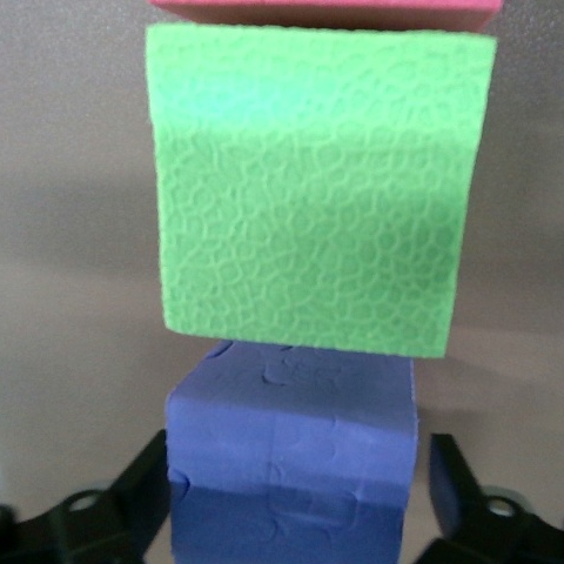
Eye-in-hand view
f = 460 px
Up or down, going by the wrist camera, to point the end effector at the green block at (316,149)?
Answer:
up
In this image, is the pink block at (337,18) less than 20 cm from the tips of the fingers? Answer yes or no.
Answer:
yes
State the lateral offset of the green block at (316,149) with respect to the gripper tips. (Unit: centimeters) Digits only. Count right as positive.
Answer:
0.7
